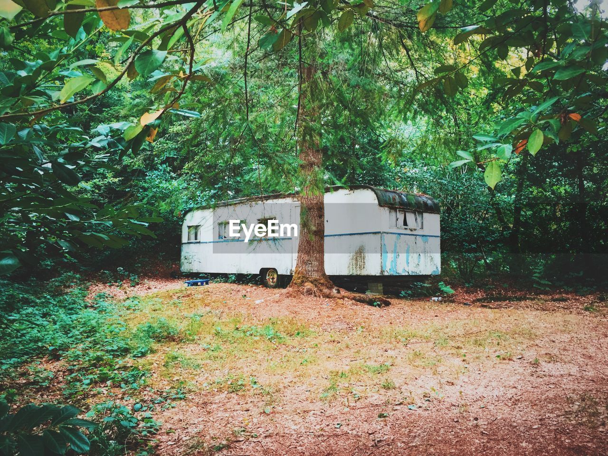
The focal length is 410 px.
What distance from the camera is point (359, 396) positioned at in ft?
11.4

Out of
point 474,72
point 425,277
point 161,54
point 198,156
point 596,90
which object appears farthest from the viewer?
point 425,277

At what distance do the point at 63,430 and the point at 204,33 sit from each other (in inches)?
179

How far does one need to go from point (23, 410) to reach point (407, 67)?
463cm

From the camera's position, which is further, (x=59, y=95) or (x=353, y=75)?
(x=353, y=75)

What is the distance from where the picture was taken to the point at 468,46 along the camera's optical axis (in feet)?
16.0

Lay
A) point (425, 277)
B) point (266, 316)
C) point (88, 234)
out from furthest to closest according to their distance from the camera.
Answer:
1. point (425, 277)
2. point (266, 316)
3. point (88, 234)

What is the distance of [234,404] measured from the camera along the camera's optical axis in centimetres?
345

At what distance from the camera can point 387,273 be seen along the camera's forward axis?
8.73 m

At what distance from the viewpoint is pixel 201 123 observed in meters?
4.36

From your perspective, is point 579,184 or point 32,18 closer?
point 32,18

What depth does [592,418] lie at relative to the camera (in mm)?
2793

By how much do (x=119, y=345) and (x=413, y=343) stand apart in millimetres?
3710

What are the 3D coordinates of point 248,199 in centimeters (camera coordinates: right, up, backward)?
(-120, 62, -876)

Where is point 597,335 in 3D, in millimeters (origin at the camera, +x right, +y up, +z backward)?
(4032, -1470, -5586)

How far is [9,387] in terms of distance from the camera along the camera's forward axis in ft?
12.0

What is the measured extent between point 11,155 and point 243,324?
535cm

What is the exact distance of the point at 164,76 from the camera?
107 centimetres

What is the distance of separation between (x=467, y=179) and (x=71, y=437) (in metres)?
12.1

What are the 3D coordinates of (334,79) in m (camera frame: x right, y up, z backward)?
(0.32, 1.57, -4.28)

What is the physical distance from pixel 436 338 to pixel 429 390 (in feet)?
6.90

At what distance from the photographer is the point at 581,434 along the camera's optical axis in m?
2.60

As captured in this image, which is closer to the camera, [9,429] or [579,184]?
[9,429]
